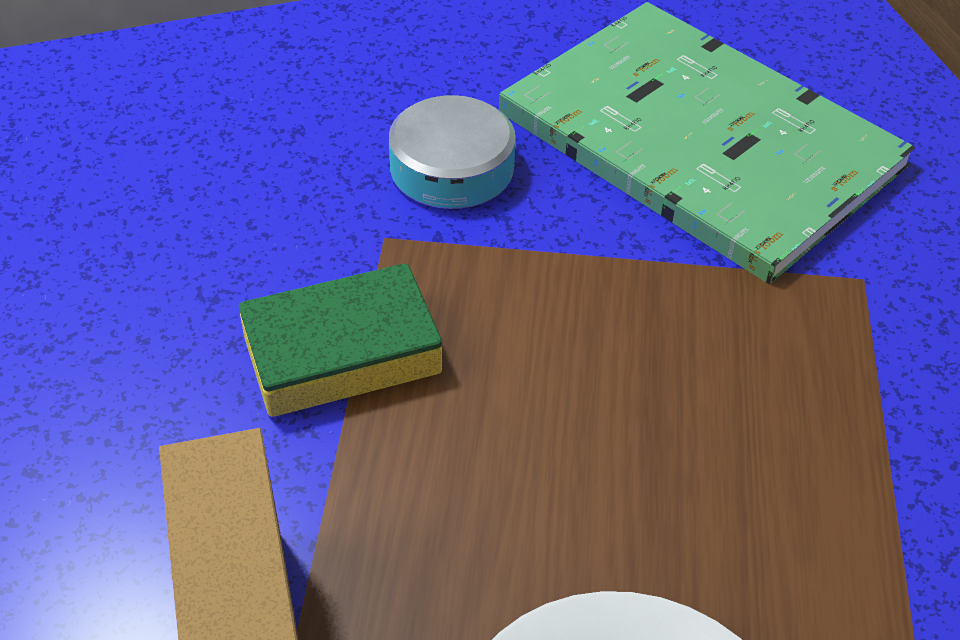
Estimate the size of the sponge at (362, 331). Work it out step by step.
True span: about 10.6 cm
Endpoints: (251, 360), (430, 314)
Apparent span = sqrt((430 - 251)^2 + (360 - 314)^2) = 185 px
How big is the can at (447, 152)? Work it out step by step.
True span: about 8.2 cm
Endpoints: (389, 152), (514, 152)
Apparent span = 514 - 389 = 125 px
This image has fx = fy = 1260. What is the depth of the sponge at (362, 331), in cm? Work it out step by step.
Depth = focal length * true span / apparent span = 1260 * 10.6 / 185 = 72.2 cm
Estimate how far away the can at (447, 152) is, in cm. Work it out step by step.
Depth = focal length * true span / apparent span = 1260 * 8.2 / 125 = 82.7 cm
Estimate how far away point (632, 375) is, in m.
0.748
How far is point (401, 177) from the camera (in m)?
0.837
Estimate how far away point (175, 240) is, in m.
0.818
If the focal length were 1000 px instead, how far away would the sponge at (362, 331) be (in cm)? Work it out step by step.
Depth = focal length * true span / apparent span = 1000 * 10.6 / 185 = 57.3 cm
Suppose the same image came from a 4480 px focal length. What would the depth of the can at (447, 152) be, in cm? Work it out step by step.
Depth = focal length * true span / apparent span = 4480 * 8.2 / 125 = 293.9 cm
